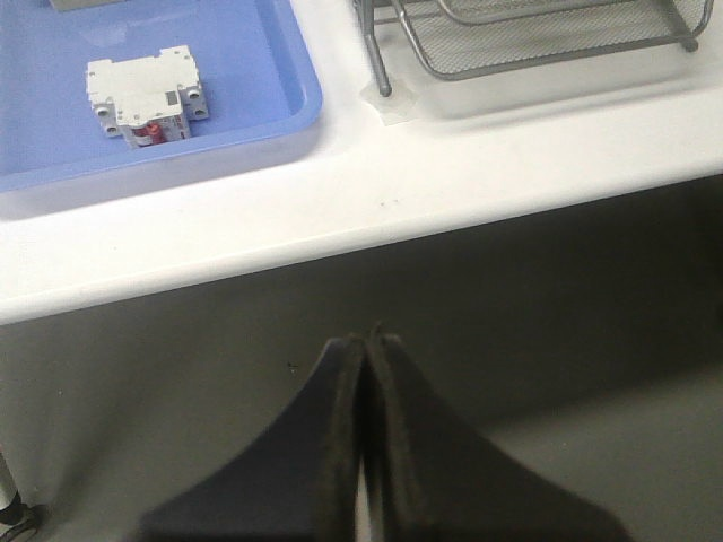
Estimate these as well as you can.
| the surface at (400,299) / the surface at (114,122) distance | 86.5 centimetres |
| the surface at (498,429) / the surface at (482,160) distance | 81.0 centimetres |
| the surface at (698,446) / the surface at (252,368) distance | 88.4 centimetres |
| the surface at (252,368) z-depth | 116.3 centimetres |
